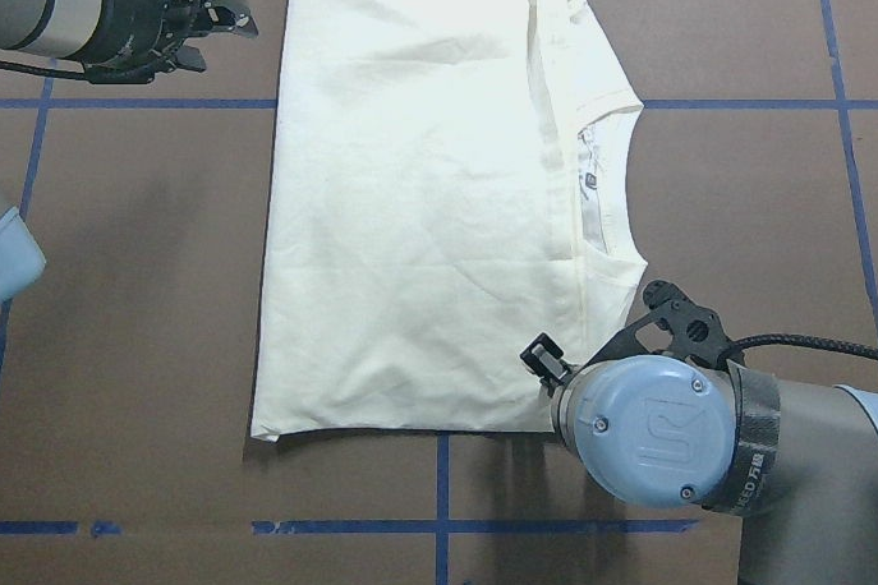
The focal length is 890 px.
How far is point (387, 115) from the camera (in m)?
0.892
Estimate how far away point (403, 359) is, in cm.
79.0
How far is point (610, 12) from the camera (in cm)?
93.9
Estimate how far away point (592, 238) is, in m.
0.844
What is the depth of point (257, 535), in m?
0.756
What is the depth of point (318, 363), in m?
0.782
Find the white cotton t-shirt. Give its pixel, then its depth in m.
(451, 141), 0.875 m
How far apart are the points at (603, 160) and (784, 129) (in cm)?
18.6
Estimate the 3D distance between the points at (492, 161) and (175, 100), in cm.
32.5
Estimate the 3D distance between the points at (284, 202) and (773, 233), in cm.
46.6
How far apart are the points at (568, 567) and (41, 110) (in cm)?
66.2
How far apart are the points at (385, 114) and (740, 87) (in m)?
0.361
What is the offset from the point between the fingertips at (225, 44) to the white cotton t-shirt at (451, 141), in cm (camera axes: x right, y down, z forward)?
19.3, 7.6, 10.3
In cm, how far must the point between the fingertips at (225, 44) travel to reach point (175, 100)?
15.4
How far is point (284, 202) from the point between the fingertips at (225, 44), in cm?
15.8
